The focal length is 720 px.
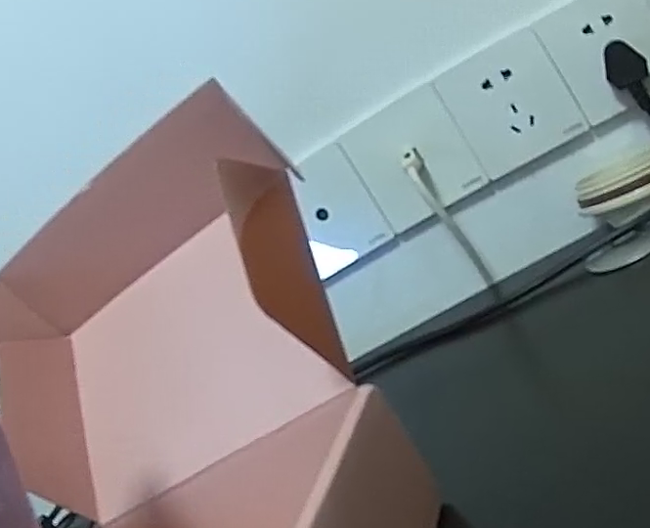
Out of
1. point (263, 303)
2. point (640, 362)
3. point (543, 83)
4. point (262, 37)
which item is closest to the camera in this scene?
point (263, 303)

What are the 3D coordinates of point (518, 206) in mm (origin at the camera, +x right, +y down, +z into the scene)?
(145, -46, 535)

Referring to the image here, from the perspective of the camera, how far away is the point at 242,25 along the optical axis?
566mm

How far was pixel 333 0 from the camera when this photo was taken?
1.774 ft

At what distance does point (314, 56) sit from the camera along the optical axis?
0.56 m

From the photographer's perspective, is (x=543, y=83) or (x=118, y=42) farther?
(x=118, y=42)

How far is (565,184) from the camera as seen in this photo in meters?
0.52

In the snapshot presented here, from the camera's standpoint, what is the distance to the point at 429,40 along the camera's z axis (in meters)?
0.53

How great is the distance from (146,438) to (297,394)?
0.09 metres

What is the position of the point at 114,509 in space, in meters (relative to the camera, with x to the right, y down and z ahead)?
(-0.108, 0.119, 0.337)

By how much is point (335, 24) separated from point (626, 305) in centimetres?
31.9

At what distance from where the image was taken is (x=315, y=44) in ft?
1.82

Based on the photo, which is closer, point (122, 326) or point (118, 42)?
point (122, 326)

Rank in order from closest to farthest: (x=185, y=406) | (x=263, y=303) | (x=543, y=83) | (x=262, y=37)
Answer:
(x=263, y=303) → (x=185, y=406) → (x=543, y=83) → (x=262, y=37)

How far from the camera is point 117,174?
34.1cm

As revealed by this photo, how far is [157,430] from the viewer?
13.21 inches

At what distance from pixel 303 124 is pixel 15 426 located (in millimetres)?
333

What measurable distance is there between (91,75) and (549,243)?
419 millimetres

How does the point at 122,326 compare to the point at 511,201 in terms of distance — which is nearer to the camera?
the point at 122,326

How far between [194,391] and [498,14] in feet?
1.17

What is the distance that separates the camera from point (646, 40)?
47.5 cm

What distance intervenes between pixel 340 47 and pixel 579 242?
23.5cm

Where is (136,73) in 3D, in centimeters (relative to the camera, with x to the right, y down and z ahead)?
(-16.5, -16.8, 60.2)
